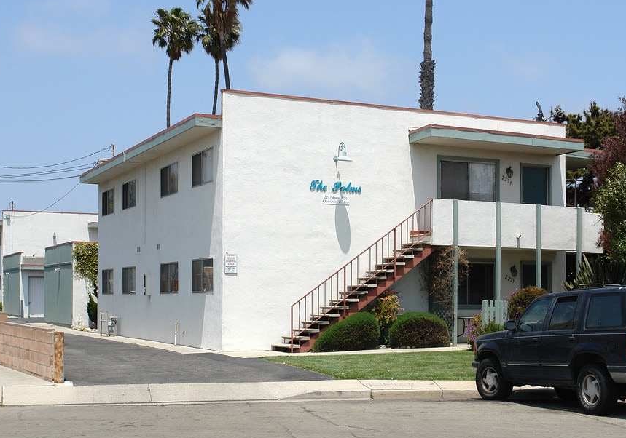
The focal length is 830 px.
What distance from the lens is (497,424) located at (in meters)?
11.0

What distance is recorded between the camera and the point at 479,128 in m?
25.5

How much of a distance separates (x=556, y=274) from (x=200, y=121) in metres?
12.3

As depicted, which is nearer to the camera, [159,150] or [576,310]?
[576,310]

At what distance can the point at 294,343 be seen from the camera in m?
21.8

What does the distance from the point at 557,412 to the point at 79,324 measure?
28046 mm

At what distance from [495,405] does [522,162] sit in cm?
1422

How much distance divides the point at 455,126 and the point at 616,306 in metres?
13.7

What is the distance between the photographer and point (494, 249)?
25.3 meters

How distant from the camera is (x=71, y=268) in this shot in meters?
37.3

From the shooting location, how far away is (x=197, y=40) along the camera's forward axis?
46769 mm

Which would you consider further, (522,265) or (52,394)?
(522,265)

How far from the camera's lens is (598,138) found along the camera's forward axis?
39200 mm

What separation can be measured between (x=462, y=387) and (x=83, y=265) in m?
25.7

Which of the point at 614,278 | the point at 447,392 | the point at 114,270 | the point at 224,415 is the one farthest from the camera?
the point at 114,270

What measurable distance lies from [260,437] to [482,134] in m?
16.2

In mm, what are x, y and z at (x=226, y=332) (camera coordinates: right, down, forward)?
(-2268, 2963, 21755)

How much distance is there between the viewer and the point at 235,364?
18057mm

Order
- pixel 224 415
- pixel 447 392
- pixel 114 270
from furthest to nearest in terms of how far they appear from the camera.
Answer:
pixel 114 270, pixel 447 392, pixel 224 415

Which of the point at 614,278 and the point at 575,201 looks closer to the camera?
the point at 614,278

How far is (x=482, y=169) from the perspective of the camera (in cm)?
2552

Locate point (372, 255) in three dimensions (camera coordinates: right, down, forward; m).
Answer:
(1.70, 1.05, 23.75)

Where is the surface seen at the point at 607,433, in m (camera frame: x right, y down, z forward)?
(3.62, 2.65, 10.27)
